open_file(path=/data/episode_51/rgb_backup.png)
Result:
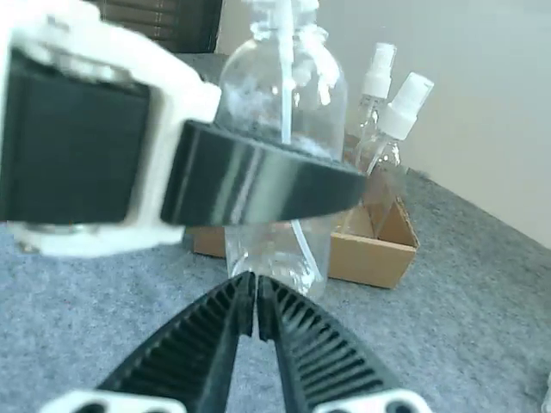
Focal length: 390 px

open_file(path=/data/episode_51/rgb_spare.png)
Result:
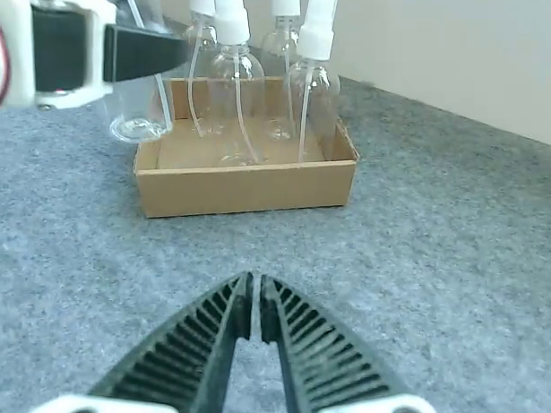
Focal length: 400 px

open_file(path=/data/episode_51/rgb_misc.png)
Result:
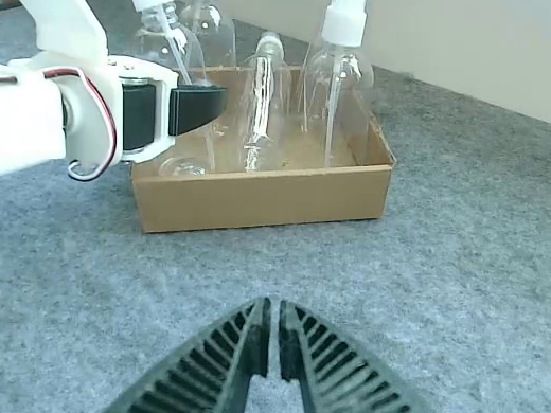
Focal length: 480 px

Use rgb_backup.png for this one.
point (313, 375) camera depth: 85 millimetres.
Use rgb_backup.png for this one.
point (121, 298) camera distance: 227 millimetres.
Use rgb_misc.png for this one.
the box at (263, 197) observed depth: 284 millimetres.
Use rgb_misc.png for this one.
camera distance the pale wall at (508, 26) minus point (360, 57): 128 millimetres.
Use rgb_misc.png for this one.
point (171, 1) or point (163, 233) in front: Point (171, 1).
